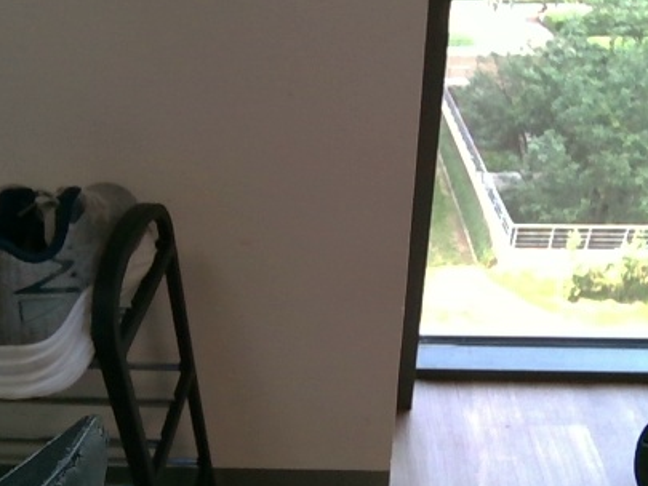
depth from camera for the shoes at (18, 296)
(in centimeters)
I'd estimate 42.3 centimeters.
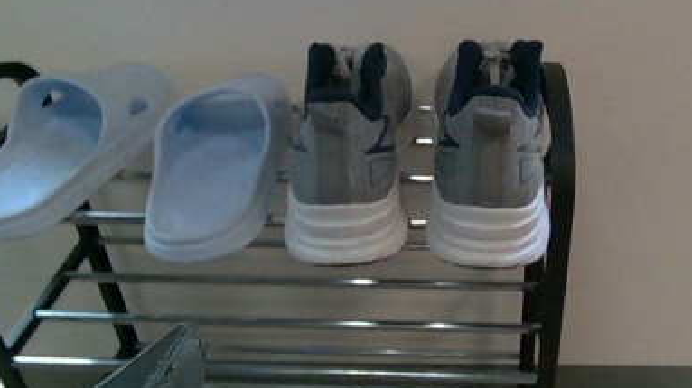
depth from camera for the shoe rack at (551, 199)
(in centimeters)
I'd estimate 45.4 centimeters.
